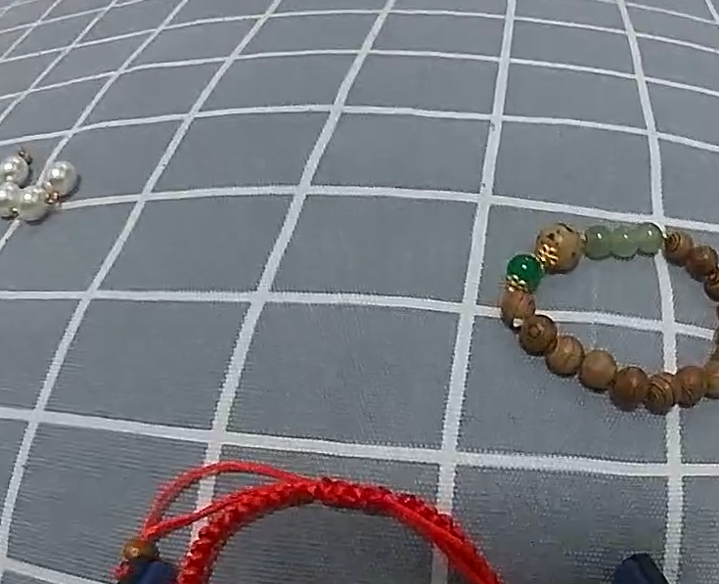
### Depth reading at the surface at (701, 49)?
210 millimetres.

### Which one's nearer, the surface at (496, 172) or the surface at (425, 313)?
The surface at (425, 313).

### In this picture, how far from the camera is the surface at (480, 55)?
204 millimetres.

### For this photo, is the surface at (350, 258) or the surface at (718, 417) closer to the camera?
The surface at (718, 417).

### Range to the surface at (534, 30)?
216 millimetres.

